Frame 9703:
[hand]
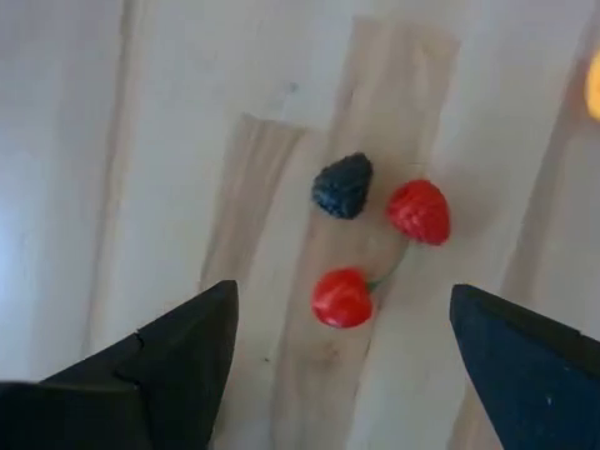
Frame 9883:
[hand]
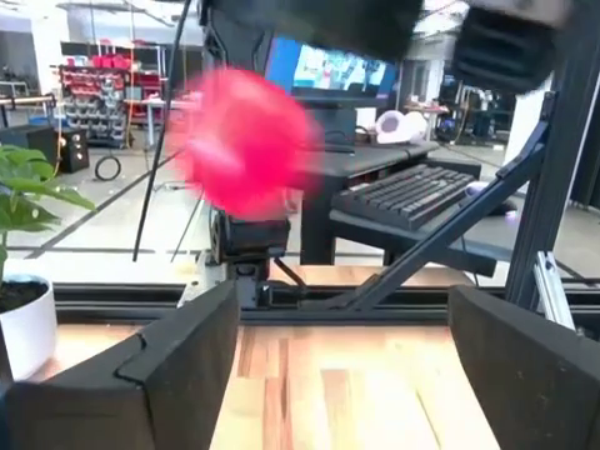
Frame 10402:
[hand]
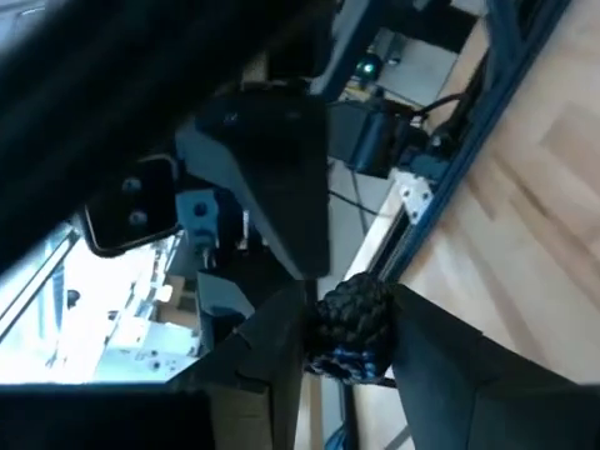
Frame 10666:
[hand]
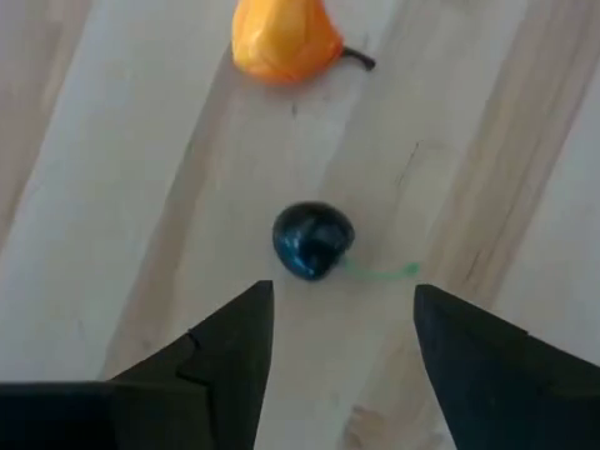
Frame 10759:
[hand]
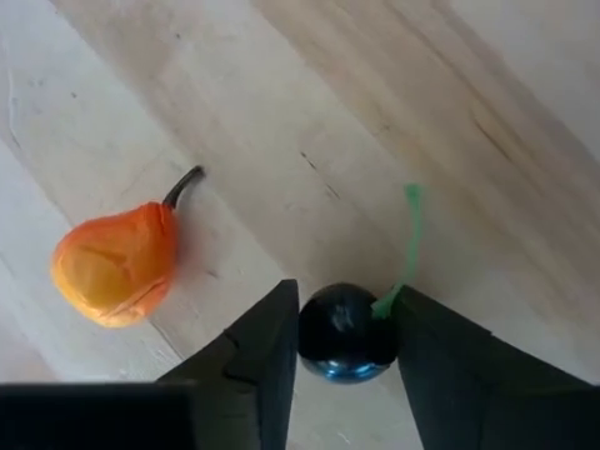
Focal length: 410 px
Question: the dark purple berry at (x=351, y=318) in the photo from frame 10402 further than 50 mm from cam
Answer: Yes.

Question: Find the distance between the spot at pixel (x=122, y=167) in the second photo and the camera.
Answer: 4598 mm.

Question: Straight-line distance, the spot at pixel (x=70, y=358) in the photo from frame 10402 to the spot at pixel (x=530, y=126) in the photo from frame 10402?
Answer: 5209 mm.

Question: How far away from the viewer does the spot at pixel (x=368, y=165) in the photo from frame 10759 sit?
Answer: 108 mm.

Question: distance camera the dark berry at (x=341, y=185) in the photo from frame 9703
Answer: 160 mm.

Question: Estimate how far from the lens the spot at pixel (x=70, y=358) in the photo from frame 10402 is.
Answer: 4505 mm.

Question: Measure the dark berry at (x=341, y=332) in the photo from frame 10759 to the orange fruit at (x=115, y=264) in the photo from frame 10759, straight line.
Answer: 59 mm.

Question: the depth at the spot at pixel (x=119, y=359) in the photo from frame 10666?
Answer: 145 mm.

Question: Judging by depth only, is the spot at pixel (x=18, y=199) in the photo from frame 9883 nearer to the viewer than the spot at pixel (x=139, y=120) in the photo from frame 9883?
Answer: Yes.

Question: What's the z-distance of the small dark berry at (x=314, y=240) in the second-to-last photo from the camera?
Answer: 129 mm.

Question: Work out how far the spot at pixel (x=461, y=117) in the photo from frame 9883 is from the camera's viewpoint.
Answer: 4231 mm.

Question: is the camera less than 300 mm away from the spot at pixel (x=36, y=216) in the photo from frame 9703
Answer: Yes.

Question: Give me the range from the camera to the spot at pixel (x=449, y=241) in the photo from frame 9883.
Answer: 483 mm.

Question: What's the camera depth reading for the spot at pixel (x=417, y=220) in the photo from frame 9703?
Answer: 156 mm.

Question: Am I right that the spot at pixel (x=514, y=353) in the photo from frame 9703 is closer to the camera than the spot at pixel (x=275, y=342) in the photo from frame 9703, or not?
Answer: Yes.

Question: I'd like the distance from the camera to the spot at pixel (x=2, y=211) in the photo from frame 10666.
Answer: 136 mm.

